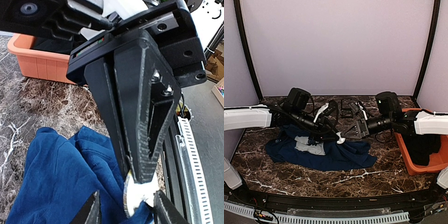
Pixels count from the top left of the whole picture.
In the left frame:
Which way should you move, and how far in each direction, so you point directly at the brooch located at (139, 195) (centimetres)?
0.7 cm right and 0.8 cm up should do it.
